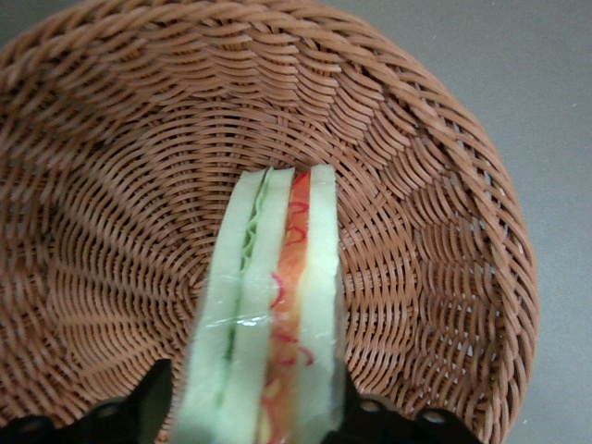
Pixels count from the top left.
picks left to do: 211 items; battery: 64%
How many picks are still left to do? 211 items
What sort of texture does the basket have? It has a woven, wicker-like texture.
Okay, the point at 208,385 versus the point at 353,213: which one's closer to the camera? The point at 208,385.
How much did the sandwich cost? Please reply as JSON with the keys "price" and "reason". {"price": null, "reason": "The photo doesn't show what the sandwich cost."}
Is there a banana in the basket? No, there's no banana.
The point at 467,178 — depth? 15.9 centimeters.
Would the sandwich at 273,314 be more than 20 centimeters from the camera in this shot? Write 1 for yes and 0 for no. 0
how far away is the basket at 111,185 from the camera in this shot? 20.3 centimeters.
